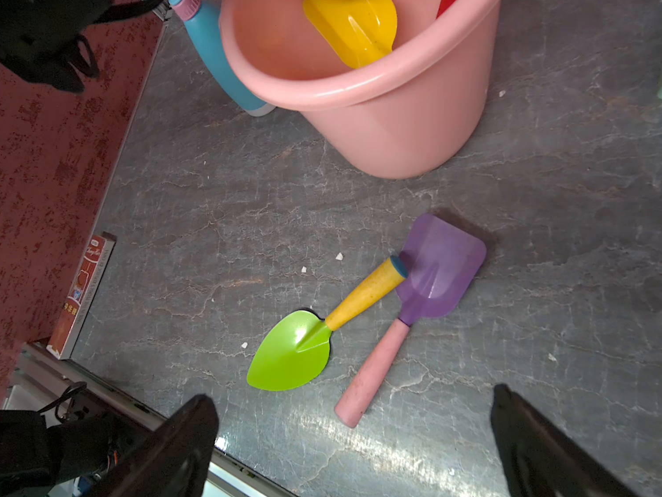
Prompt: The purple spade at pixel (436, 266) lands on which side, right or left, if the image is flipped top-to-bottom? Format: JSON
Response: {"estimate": "right"}

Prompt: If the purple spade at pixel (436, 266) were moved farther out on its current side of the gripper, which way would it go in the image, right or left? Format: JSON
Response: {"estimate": "right"}

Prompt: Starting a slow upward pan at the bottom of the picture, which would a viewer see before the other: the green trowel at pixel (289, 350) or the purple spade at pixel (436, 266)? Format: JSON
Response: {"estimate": "the green trowel"}

